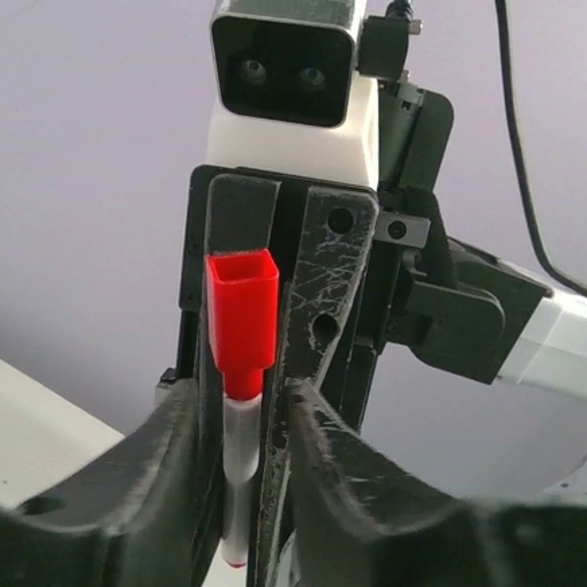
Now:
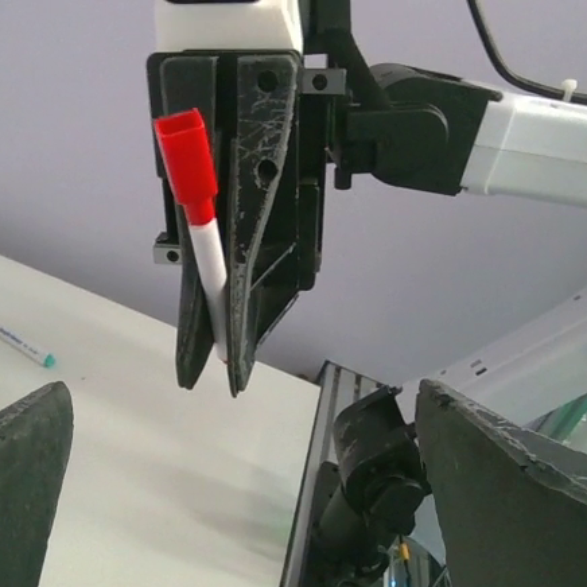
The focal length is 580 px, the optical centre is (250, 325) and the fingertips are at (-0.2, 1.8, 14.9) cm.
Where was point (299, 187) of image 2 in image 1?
[353, 349]
